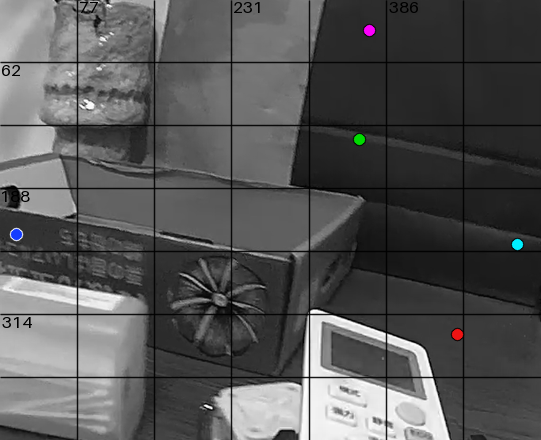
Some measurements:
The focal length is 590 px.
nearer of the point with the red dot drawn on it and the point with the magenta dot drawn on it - The point with the red dot drawn on it.
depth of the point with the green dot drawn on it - 54.9 centimetres.
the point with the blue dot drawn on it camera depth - 36.1 centimetres.
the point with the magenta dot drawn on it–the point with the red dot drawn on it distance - 29.5 centimetres.
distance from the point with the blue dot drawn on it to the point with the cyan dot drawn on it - 41.5 centimetres.
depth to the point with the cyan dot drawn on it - 50.2 centimetres.
